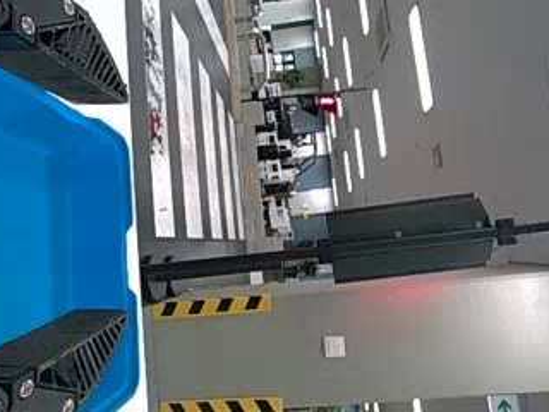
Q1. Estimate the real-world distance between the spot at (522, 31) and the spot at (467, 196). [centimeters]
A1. approximately 179.2 cm

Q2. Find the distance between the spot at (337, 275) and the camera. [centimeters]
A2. approximately 177.0 cm

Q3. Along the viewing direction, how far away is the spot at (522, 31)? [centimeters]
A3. approximately 272.9 cm

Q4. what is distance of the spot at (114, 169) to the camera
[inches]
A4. approximately 18.7 in

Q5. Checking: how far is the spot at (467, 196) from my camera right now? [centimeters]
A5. approximately 176.6 cm

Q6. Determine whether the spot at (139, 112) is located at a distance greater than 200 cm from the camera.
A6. yep

